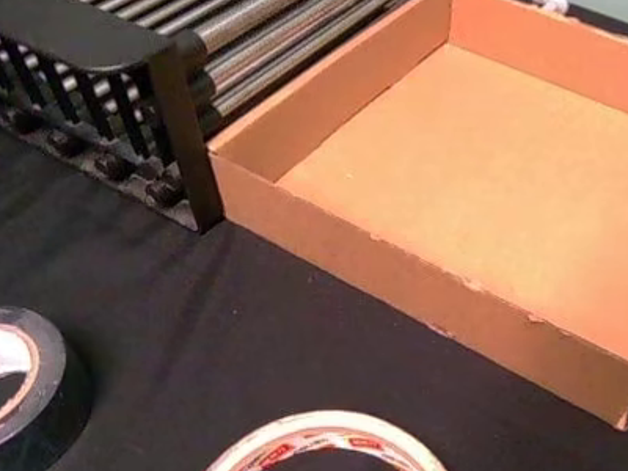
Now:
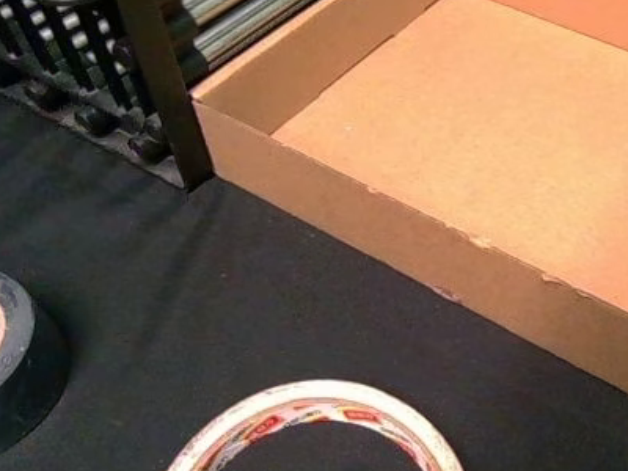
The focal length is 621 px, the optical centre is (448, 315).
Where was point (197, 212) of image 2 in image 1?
[209, 253]
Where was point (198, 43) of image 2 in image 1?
[215, 101]
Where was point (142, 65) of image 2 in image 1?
[166, 122]
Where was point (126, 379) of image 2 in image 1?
[146, 409]
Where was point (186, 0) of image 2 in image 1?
[206, 65]
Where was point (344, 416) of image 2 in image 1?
[349, 444]
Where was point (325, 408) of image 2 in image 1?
[332, 437]
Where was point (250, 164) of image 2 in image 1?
[260, 210]
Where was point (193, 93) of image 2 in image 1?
[209, 145]
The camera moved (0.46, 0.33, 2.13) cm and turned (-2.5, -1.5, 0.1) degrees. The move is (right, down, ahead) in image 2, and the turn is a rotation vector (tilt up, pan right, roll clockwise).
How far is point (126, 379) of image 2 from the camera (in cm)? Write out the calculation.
Same point in image 1: (146, 409)
Lens distortion: small
Without the rotation = (146, 409) rotated by (2.5, 1.5, -0.1) degrees = (168, 381)
Shift in x = 168 - 126 = 42 px
Pixels from centre = 168 - 448 = -280 px
Depth = (focal length * move right - pixels from centre * move ahead) / shift = (621 * 0.46 - (-280) * 2.13) / 42 = (285.66 - (-596.4)) / 42 = 882.06 / 42 = 21.0 cm
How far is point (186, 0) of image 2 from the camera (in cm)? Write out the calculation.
Same point in image 1: (206, 65)
Lens distortion: small
Without the rotation = (206, 65) rotated by (2.5, 1.5, -0.1) degrees = (220, 36)
Shift in y = 36 - 0 = 36 px
Pixels from centre = 36 - 315 = -279 px
Depth = (focal length * move down - pixels from centre * move ahead) / shift = (621 * 0.33 - (-279) * 2.13) / 36 = (204.93 - (-594.27)) / 36 = 799.2 / 36 = 22.2 cm
